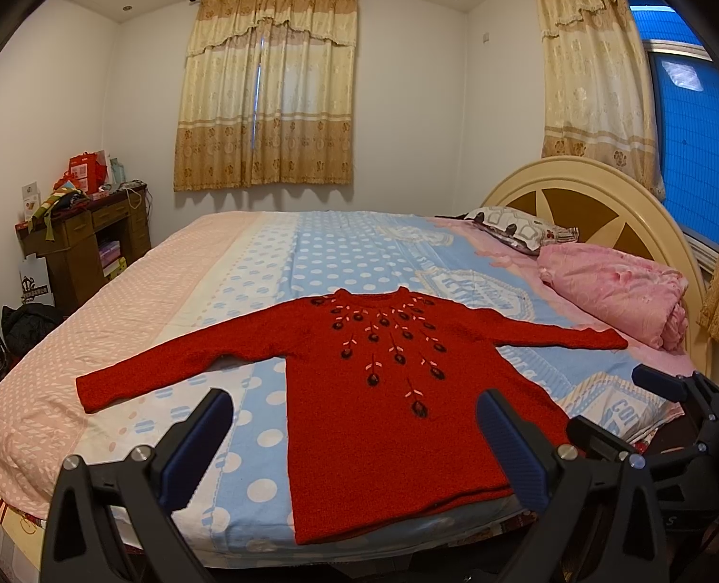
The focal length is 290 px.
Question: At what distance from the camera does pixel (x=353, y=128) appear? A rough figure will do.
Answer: I'd estimate 85 in.

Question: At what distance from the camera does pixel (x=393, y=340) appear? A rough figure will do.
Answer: I'd estimate 20 in.

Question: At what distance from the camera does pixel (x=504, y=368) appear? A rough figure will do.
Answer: I'd estimate 17 in.

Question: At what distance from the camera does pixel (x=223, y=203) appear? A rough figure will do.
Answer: I'd estimate 88 in.

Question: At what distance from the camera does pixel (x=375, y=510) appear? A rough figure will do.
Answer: I'd estimate 8 in.

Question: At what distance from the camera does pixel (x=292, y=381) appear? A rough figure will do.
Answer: I'd estimate 15 in.

